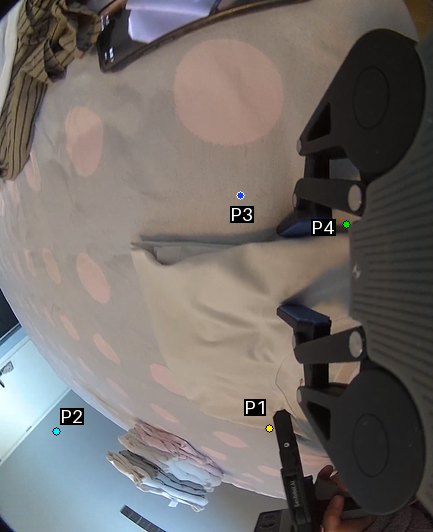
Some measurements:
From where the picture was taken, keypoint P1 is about 28 centimeters away.
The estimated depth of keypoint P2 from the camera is 177 centimeters.
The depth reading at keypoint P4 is 12 centimeters.
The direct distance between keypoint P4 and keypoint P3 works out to 7 centimeters.
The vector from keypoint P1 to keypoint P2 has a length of 281 centimeters.
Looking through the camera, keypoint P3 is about 15 centimeters away.
